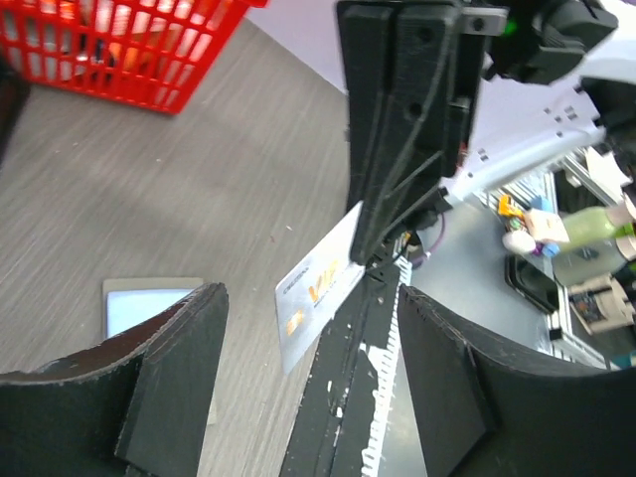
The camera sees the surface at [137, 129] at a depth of 495mm.
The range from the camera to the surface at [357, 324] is 556mm.
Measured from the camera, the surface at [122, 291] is 406mm away.
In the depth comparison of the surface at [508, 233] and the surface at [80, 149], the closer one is the surface at [80, 149].
